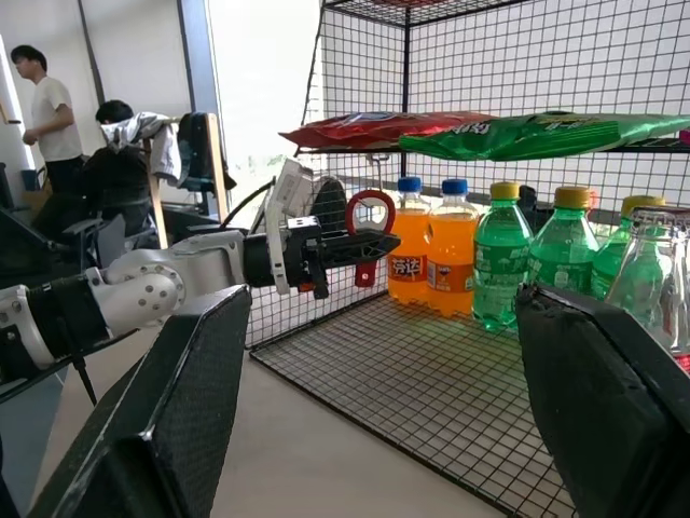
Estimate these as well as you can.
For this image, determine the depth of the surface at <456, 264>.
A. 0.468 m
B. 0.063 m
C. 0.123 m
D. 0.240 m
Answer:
A
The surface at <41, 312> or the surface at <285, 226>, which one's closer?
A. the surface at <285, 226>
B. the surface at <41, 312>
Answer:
B
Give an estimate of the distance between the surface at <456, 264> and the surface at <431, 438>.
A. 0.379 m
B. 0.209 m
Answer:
B
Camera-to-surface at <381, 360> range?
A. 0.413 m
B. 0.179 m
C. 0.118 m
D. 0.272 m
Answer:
A
